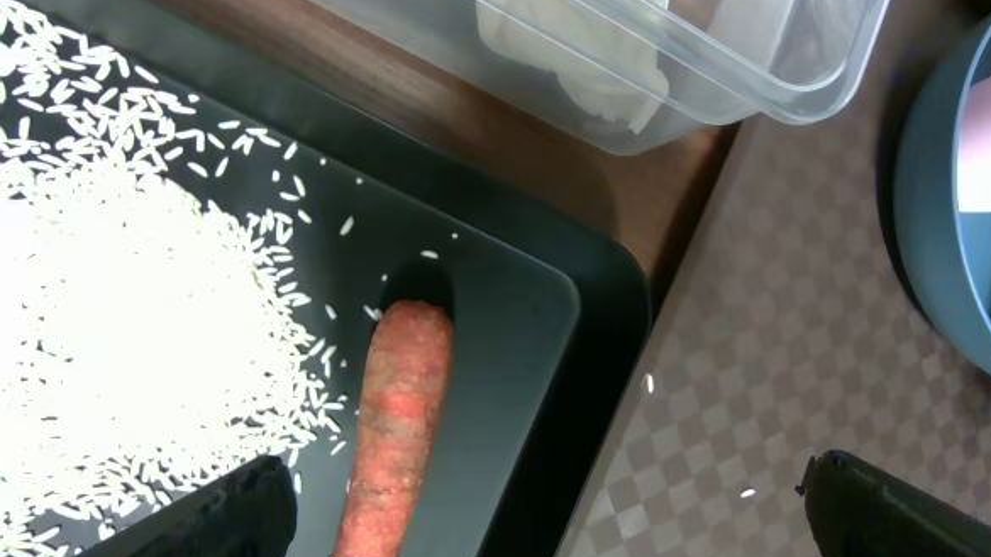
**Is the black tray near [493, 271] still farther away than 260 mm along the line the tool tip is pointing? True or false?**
false

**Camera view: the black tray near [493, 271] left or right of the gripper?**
left

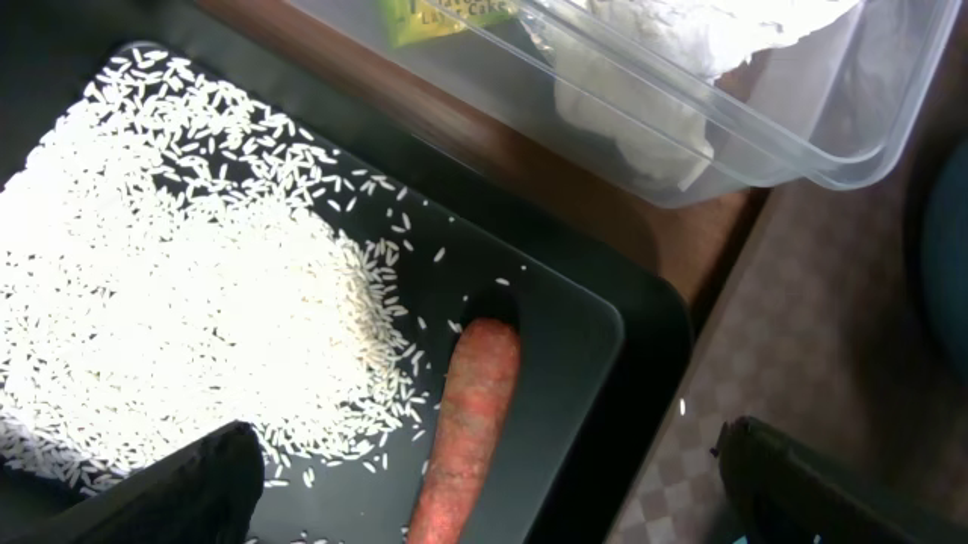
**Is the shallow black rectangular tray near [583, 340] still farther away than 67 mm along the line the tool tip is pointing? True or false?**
true

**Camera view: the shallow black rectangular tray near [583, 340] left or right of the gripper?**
right

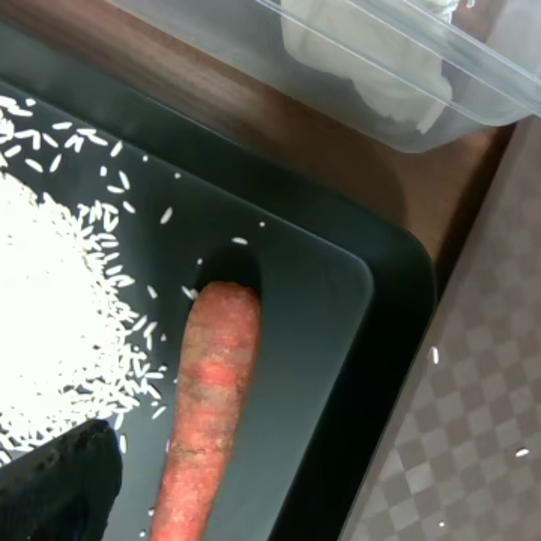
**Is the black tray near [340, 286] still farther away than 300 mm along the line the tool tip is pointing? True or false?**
false

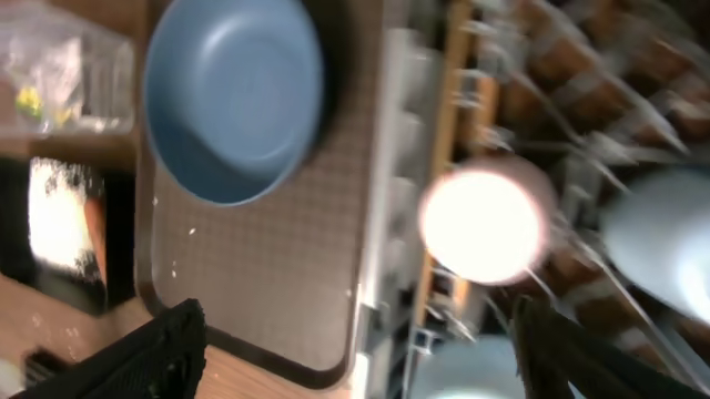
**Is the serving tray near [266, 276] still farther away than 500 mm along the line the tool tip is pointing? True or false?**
false

